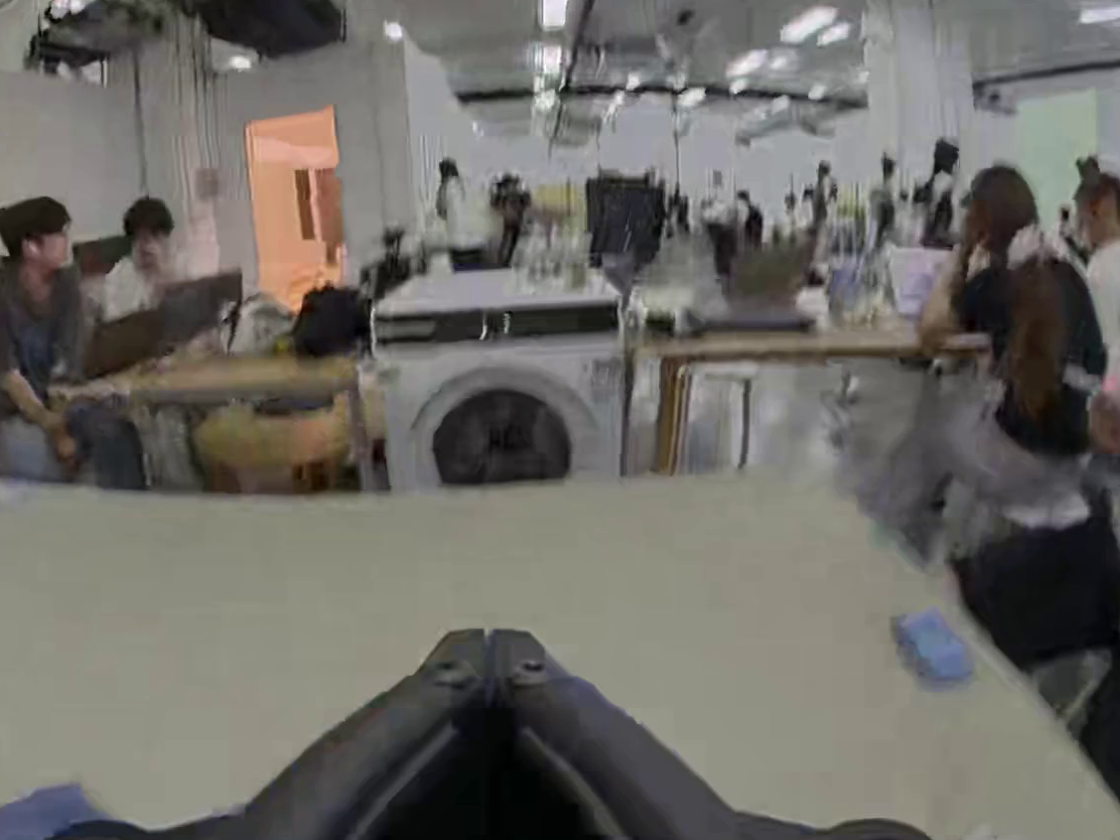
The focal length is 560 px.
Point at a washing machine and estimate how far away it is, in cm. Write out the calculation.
Position in the image: (505, 371)
Edge pixels: (383, 384), (625, 369)
Size in the image = sqrt((625 - 383)**2 + (384 - 369)**2) = 242 px
Real size ~ 57.4 cm
Distance = focal length * real size / size in the image = 560 * 57.4 / 242 = 132.8 cm
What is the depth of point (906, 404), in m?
2.71
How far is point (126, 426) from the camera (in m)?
1.63
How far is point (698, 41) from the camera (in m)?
6.88
